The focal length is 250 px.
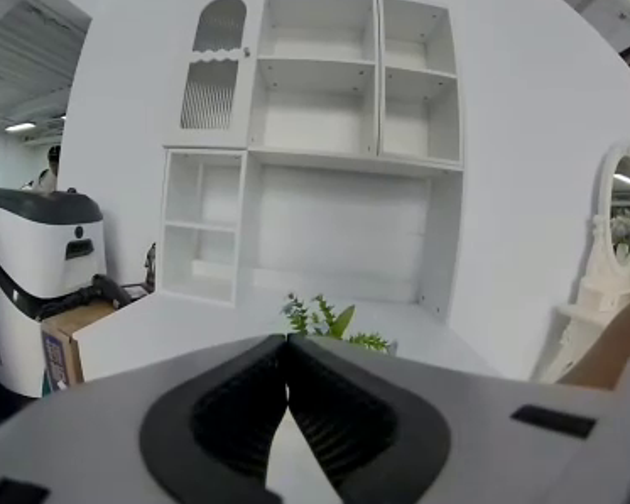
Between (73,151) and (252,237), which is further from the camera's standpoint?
(73,151)

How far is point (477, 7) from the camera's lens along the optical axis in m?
0.818

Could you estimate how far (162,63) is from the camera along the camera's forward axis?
0.940 m

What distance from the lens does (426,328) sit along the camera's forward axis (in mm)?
805

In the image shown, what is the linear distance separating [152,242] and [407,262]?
3.844 feet

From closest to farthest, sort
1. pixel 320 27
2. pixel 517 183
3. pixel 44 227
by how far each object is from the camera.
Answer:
pixel 44 227, pixel 320 27, pixel 517 183

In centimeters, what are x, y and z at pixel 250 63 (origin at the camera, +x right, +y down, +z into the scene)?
(-19.2, -59.3, 65.2)

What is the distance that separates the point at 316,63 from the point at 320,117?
0.246 metres

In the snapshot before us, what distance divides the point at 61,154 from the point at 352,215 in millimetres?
1777

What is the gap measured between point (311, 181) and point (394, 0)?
30.16 inches

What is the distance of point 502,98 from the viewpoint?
2.947 feet

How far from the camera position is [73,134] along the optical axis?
102.6 cm

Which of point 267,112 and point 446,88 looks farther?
point 267,112

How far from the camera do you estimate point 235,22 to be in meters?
0.625

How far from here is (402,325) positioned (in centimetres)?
82.2

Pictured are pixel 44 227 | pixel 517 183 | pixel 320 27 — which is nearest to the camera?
pixel 44 227

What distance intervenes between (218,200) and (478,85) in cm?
125.6

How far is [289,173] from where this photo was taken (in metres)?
1.002

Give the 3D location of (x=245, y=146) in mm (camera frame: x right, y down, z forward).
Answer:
(-205, -316, 701)

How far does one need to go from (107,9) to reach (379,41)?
6.000 feet

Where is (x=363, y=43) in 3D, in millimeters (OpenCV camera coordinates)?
(221, -816, 813)

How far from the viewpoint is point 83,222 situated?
0.811 m

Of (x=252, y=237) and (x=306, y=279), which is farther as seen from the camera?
(x=306, y=279)
